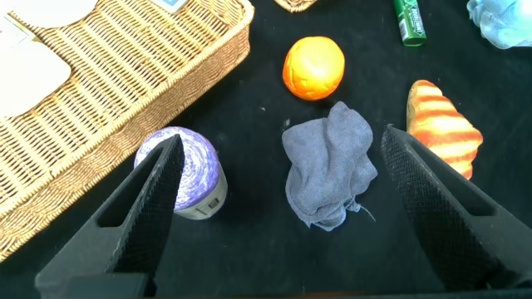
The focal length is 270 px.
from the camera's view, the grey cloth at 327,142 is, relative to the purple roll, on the right.
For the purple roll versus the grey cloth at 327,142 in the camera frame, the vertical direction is down.
